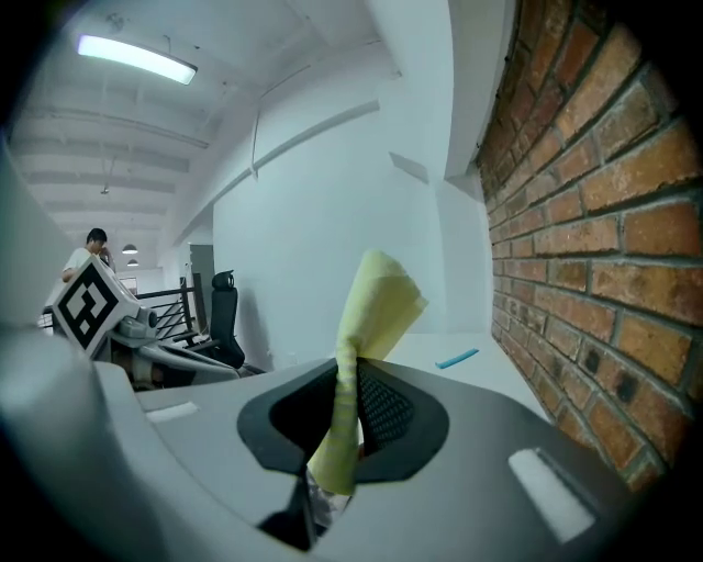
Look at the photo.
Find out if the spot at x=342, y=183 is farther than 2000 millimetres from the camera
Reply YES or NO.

NO

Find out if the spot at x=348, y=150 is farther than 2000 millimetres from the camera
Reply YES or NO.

NO

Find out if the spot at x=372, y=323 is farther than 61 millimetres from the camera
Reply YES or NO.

YES

